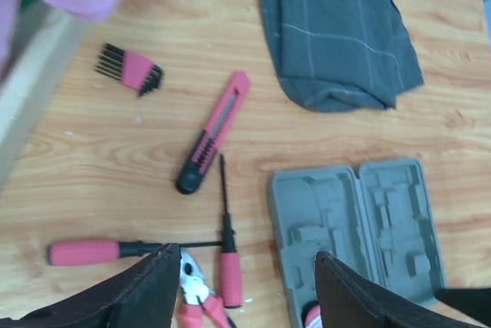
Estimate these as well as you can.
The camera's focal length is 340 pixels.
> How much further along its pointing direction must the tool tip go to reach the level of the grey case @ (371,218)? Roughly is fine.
Approx. 0.21 m
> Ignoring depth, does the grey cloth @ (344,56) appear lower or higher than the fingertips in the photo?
Higher
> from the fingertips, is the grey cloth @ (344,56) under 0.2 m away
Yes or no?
No
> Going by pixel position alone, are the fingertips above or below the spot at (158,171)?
Below
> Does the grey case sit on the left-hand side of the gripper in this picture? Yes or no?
No
